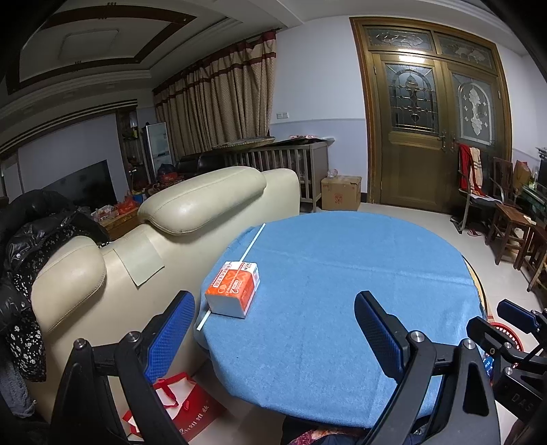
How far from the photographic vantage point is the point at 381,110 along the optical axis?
2104 mm

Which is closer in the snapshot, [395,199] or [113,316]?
[113,316]

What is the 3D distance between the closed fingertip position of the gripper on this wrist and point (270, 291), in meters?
0.418

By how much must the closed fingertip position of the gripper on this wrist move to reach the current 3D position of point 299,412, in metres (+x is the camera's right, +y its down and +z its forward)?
(0.047, 0.258, 0.121)

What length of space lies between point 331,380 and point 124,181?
13.295ft

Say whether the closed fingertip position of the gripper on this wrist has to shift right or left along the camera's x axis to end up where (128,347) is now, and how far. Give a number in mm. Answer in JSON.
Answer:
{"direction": "left", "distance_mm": 61}

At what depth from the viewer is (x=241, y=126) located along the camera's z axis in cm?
299.7

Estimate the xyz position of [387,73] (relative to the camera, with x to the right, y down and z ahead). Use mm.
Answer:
(1503, -2109, 1796)

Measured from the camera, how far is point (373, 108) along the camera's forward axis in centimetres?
212.2

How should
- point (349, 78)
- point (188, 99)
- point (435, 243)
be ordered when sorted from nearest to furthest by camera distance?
point (435, 243), point (349, 78), point (188, 99)

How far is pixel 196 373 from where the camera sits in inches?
31.93

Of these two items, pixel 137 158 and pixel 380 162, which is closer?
pixel 380 162

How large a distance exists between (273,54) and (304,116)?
1118 millimetres

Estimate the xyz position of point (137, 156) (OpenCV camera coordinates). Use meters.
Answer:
(-2.526, -1.476, 3.151)

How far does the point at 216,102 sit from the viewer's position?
2919 mm

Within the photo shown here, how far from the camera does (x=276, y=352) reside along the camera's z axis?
373 mm

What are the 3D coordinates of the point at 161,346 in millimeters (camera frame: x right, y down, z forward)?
(-49, 49, 74)

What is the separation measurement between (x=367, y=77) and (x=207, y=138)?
2763 millimetres

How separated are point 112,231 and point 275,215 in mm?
1917

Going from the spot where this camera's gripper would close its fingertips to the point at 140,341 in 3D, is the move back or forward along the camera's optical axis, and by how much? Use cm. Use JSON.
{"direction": "back", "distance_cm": 6.2}

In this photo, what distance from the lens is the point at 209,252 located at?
0.670 meters

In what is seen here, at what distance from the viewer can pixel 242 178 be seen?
29.16 inches

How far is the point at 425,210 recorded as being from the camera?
2.371m

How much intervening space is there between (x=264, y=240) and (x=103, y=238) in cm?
58.7

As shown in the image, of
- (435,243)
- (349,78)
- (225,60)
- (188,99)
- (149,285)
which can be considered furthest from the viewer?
(188,99)

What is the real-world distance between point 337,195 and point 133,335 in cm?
260.4
